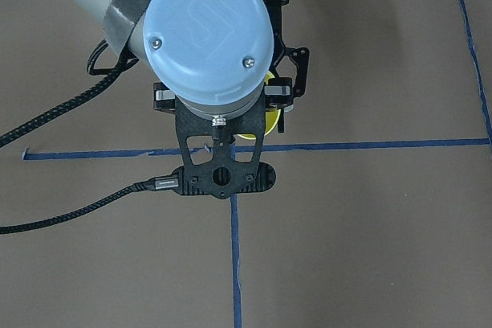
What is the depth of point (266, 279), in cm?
76.2
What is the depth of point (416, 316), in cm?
75.2
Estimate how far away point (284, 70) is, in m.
0.89
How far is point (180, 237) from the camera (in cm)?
78.0
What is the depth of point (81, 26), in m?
0.91
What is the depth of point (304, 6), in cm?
94.4
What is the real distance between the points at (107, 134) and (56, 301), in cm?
23.7
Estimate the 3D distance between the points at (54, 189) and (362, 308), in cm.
46.5
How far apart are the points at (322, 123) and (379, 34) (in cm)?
18.9
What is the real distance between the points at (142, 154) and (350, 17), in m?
0.41
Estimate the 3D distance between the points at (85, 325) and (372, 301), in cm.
38.4
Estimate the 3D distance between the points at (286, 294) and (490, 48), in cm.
51.8
